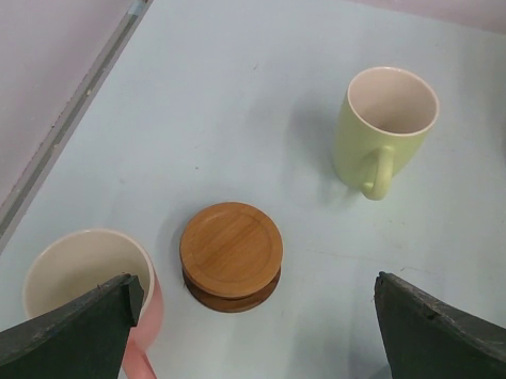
If the yellow-green mug at pixel <389, 110> were nudged slightly leftward in the image, would it get farther sideways from the pink mug at pixel <85, 257>?
a. yes b. no
Answer: b
Which side edge of the frame is the pink mug at pixel <85, 257> farthest from: right or left?
a. left b. right
Answer: b
Which of the yellow-green mug at pixel <389, 110> or the pink mug at pixel <85, 257> leaves more empty space between itself and the bottom of the image?
a. the yellow-green mug b. the pink mug
Answer: a
